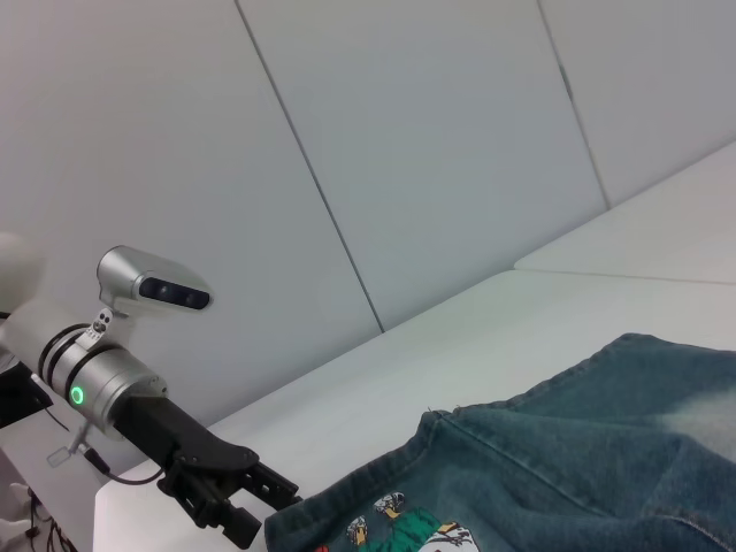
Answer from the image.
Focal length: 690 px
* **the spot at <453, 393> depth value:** 63.7 cm
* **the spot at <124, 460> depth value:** 84.6 cm
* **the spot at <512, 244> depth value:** 97.7 cm
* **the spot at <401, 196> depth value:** 91.8 cm
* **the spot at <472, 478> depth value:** 45.8 cm
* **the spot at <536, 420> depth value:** 46.0 cm
